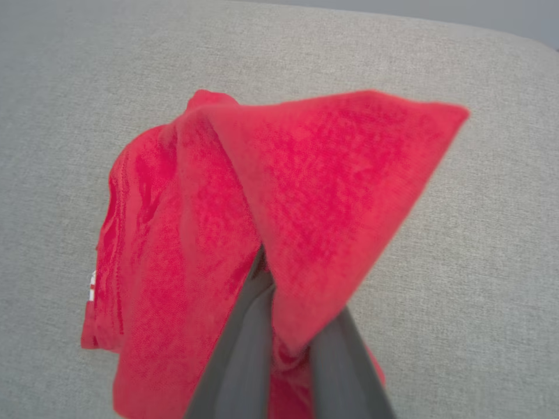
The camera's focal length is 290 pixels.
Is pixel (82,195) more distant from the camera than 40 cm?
no
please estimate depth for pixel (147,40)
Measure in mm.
291 mm
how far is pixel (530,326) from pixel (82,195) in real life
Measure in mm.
349 mm
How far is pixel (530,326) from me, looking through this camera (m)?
0.194 m
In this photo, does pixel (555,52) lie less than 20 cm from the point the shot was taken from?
no
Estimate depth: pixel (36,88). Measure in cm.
26.8 cm
